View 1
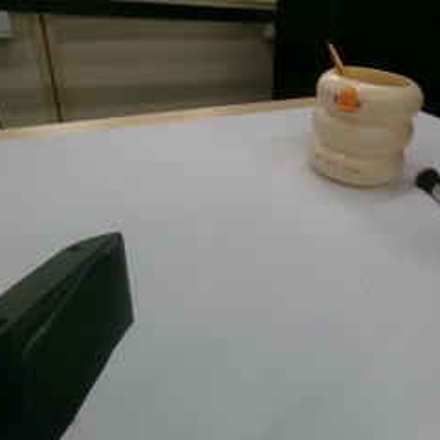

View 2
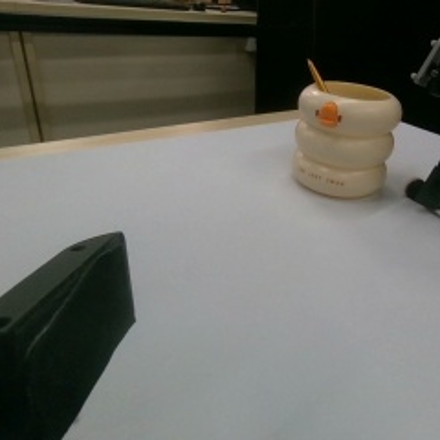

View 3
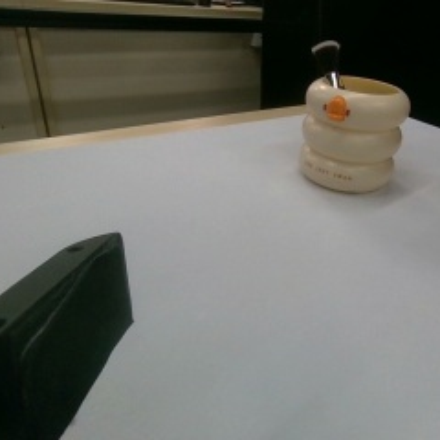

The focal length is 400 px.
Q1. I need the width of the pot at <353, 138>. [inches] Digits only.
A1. 3.9

